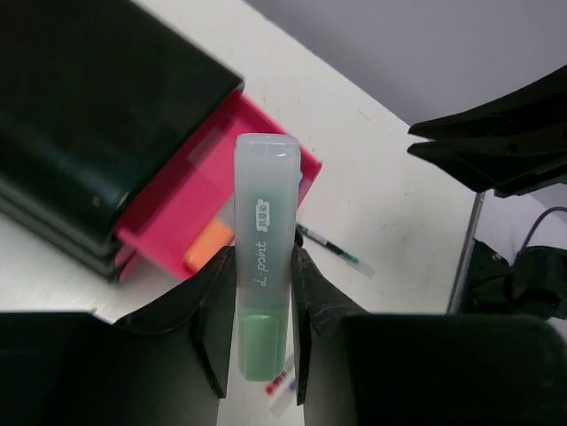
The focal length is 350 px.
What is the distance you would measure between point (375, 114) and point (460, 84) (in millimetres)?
152

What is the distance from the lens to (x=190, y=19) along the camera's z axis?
55.9 cm

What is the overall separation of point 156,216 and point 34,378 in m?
0.261

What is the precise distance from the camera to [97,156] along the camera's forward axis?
23.0 cm

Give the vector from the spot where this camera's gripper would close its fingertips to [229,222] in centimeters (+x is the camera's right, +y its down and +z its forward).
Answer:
(-3.5, -1.2, 14.8)

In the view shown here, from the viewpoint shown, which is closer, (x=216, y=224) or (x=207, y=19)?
(x=216, y=224)

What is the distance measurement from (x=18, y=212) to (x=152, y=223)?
0.111 meters

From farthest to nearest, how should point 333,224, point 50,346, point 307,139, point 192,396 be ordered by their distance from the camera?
point 307,139 > point 333,224 > point 192,396 > point 50,346

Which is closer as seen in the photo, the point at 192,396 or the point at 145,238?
the point at 192,396

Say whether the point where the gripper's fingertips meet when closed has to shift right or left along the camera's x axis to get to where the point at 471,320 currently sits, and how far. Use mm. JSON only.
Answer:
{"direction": "right", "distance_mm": 24}

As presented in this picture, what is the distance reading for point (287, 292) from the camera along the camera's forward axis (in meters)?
0.144

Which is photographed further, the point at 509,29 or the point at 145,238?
the point at 509,29

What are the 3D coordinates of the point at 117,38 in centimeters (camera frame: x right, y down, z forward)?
(-12.5, -13.9, 27.0)

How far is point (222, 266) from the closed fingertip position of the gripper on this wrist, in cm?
3.4

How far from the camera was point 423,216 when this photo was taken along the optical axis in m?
0.573

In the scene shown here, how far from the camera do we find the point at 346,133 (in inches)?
22.96

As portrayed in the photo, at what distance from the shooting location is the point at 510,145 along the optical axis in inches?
10.22

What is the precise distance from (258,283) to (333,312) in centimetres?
6.4

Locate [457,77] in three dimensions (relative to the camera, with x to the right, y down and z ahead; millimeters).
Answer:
(313, -240, 596)

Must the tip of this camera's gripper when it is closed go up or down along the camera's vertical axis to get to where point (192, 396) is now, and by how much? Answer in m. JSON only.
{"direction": "down", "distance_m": 0.021}

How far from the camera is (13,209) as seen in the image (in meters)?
0.281

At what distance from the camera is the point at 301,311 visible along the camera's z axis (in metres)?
0.081

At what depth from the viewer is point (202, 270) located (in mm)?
114

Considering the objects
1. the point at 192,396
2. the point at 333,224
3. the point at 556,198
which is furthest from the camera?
the point at 556,198

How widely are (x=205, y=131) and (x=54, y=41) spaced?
127mm

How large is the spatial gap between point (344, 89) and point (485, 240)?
0.364m

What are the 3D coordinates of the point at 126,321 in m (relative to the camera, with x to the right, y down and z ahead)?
(-0.031, 0.022, 0.071)
